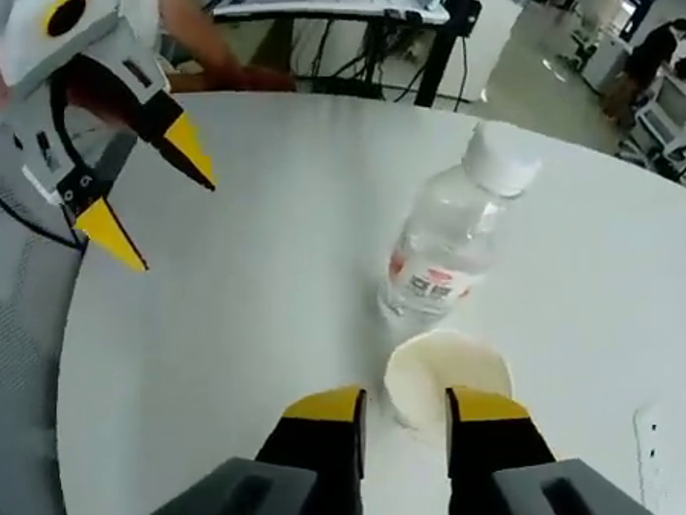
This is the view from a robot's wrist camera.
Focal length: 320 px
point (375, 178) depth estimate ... 33 centimeters.
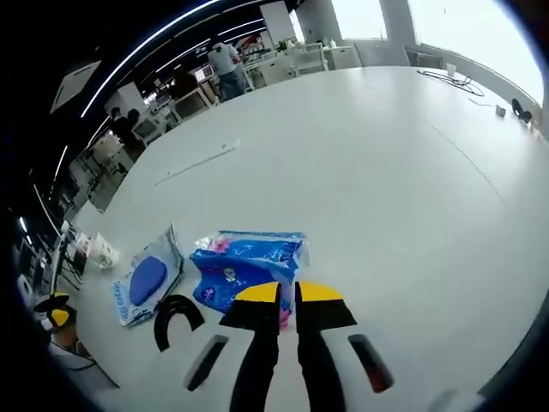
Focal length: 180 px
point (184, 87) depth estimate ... 150 centimeters.
